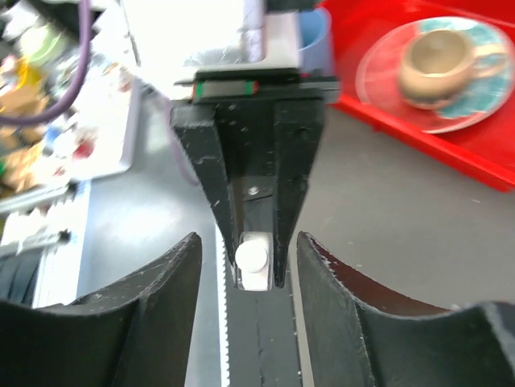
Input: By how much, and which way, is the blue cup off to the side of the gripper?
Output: Right 3.8 inches.
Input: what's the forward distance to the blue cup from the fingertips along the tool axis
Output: ~16.2 inches.
